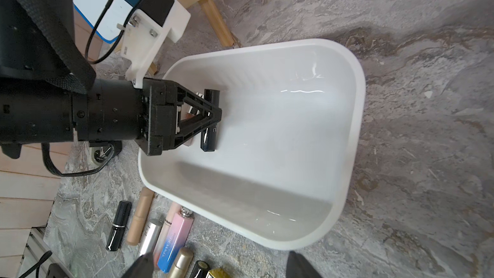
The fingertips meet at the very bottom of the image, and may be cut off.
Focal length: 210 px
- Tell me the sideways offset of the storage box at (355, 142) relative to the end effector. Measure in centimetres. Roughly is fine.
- It comes to 9 centimetres right.
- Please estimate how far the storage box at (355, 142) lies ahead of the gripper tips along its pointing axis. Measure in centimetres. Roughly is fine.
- Around 7 centimetres to go.
